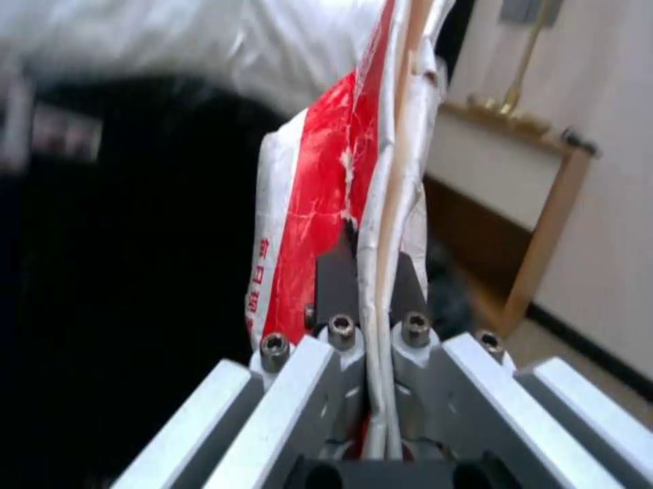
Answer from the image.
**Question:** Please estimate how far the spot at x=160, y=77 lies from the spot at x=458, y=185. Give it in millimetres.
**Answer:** Just about 771 mm.

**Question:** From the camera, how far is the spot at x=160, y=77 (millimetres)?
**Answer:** Maybe 507 mm.

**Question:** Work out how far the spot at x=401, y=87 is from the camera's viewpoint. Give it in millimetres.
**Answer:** Somewhere near 113 mm.

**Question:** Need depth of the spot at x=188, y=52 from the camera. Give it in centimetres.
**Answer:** The camera is 51.7 cm from the spot at x=188, y=52.

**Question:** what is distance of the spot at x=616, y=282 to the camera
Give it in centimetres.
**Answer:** Depth: 96.8 cm.

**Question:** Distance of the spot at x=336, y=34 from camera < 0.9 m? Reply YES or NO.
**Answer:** YES

